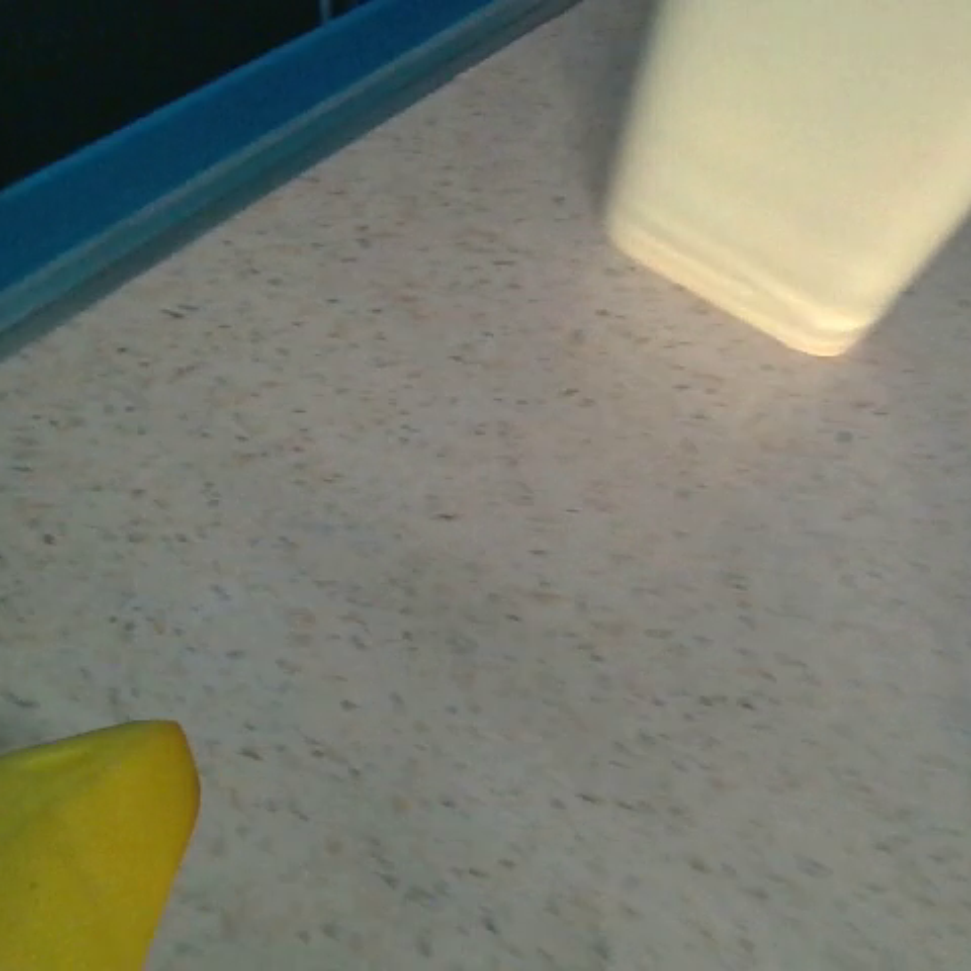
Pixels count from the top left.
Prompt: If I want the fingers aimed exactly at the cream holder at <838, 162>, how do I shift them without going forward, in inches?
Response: 3.0 in right, 2.0 in up

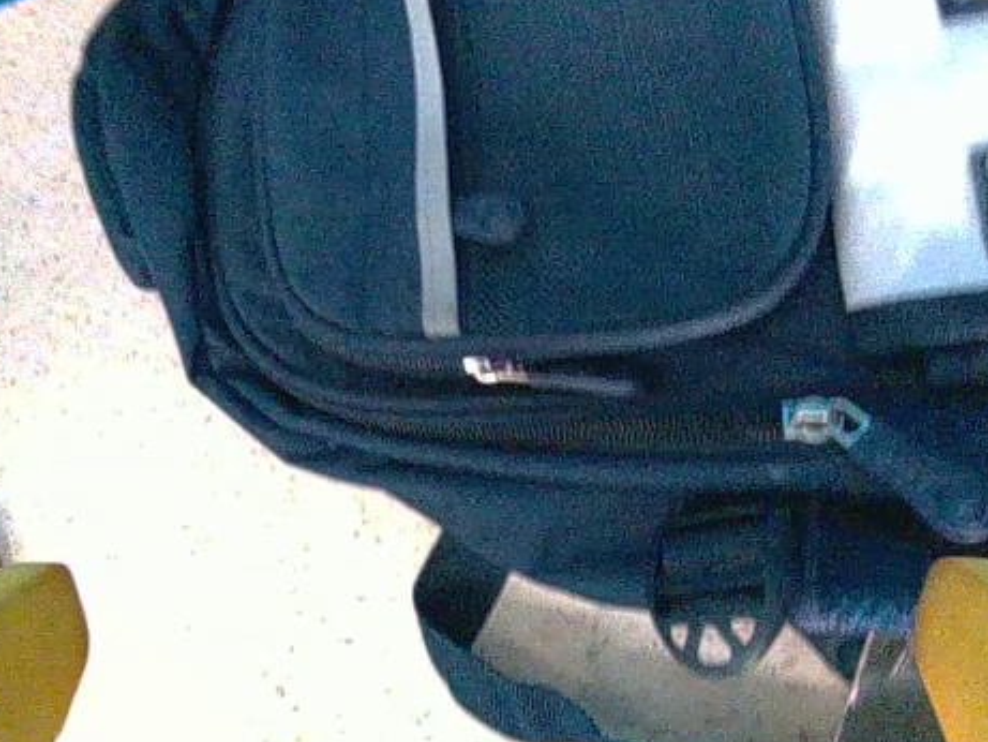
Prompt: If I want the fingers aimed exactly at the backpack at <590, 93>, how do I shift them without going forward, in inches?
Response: 1.0 in right, 0.8 in up

